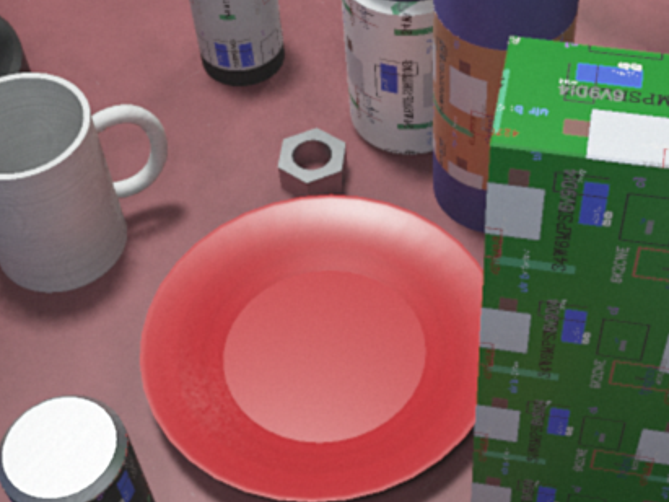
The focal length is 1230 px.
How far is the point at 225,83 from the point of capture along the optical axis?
818 millimetres

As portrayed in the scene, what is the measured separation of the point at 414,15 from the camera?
0.673 m

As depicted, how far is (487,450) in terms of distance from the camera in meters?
0.535

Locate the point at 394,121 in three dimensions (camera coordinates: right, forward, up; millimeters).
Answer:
(37, 743, 79)

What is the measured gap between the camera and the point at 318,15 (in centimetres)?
85.4

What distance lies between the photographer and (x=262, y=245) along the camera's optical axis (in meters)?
0.719

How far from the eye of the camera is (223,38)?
78.3 centimetres

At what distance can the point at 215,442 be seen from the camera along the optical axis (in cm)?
64.1

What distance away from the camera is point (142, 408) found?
0.674 meters

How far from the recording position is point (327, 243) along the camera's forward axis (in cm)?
72.0
